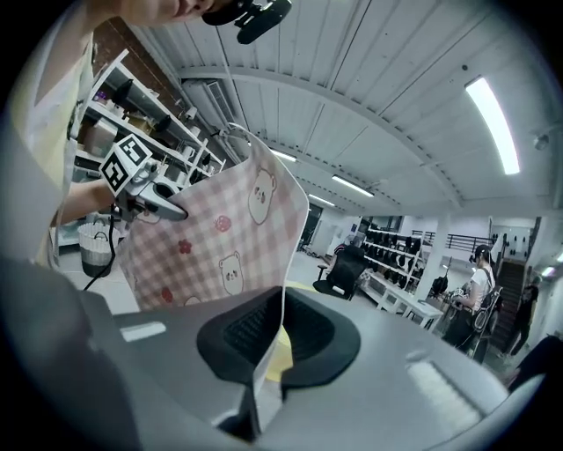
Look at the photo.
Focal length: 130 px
Is the camera more than 3.9 metres away from pixel 327,224?

Yes.

Estimate the real-world distance between pixel 373,209 and pixel 327,224. Roughly is fine.

Straight-line distance, pixel 373,209 to pixel 327,224: 2.1 metres.

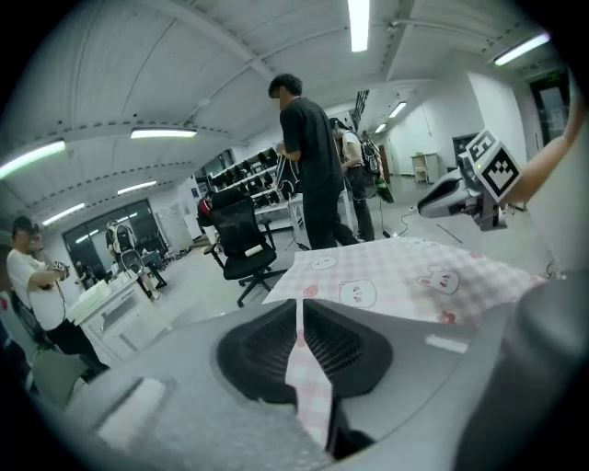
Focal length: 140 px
Is the camera more than 3 metres away from pixel 174,301?

No.

Estimate the real-world distance between pixel 403,208 and pixel 310,203. Roughly is fine.

Straight-line distance, pixel 403,208 to pixel 310,203: 2.6 metres.

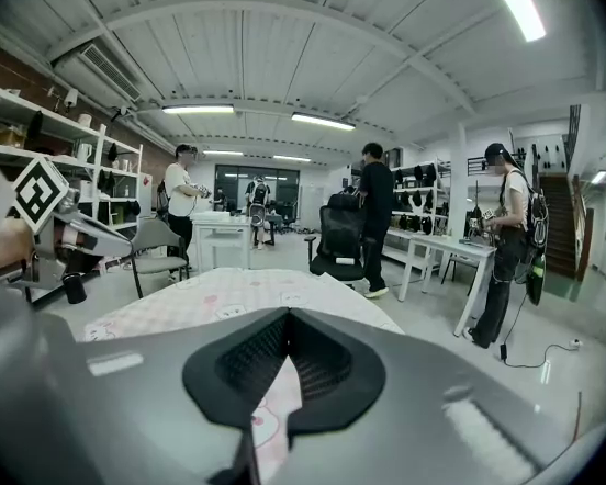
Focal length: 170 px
Is the camera more than 1.6 metres away from pixel 167,134?

Yes.

Estimate the real-world distance between pixel 328,247 and pixel 285,190. Roughly is fine.

Straight-line distance, pixel 328,247 to pixel 285,190: 4.1 metres.

